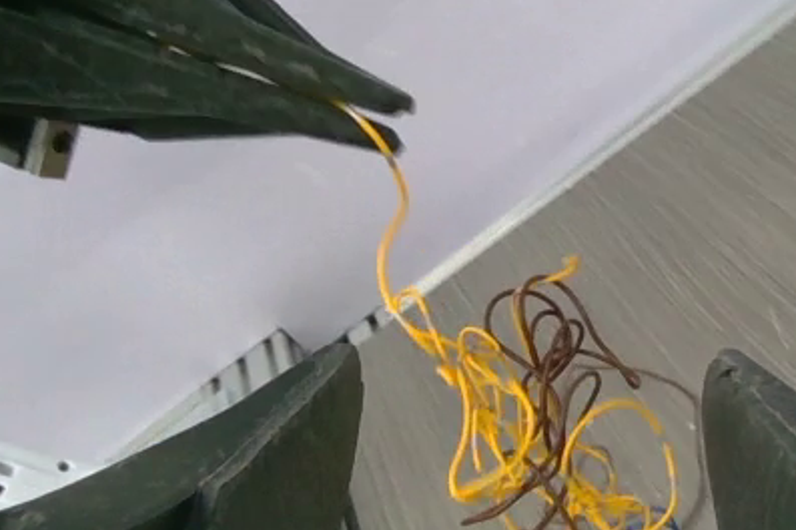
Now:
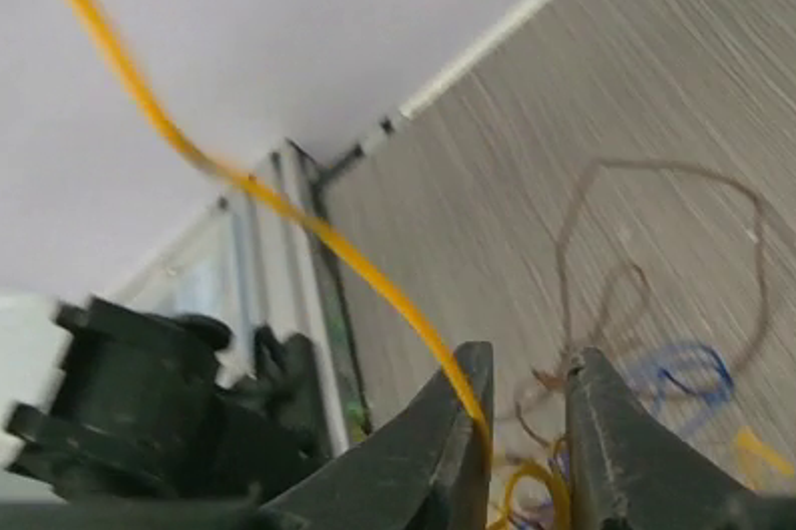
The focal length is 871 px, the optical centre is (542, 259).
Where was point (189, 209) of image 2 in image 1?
[183, 387]
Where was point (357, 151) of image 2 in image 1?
[343, 341]
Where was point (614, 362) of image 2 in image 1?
[584, 526]
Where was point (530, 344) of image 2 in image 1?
[513, 505]
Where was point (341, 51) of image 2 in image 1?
[334, 254]
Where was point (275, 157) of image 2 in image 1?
[267, 343]
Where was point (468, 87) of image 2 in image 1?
[448, 292]
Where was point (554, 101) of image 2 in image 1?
[525, 309]
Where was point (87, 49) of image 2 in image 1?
[120, 246]
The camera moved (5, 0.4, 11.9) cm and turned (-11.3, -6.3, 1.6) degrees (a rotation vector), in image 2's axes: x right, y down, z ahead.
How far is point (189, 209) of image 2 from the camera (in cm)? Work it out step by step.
Same point in image 1: (183, 387)
Lens distortion: small
Corrected for the turn = (183, 387) rotated by (11.3, 6.3, -1.6) degrees = (295, 221)
Parallax in x = 295 - 189 = 106 px
Pixels from centre = 295 - 542 = -247 px
Depth = (focal length * move right - pixels from centre * move ahead) / parallax = (871 * 5 - (-247) * 11.9) / 106 = (4355 - (-2939.3)) / 106 = 7294.3 / 106 = 68.8 cm
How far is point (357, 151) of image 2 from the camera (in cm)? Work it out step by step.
Same point in image 1: (343, 341)
Lens distortion: small
Corrected for the turn = (343, 341) rotated by (11.3, 6.3, -1.6) degrees = (442, 173)
Parallax in x = 442 - 357 = 85 px
Pixels from centre = 442 - 542 = -100 px
Depth = (focal length * move right - pixels from centre * move ahead) / parallax = (871 * 5 - (-100) * 11.9) / 85 = (4355 - (-1190)) / 85 = 5545 / 85 = 65.2 cm
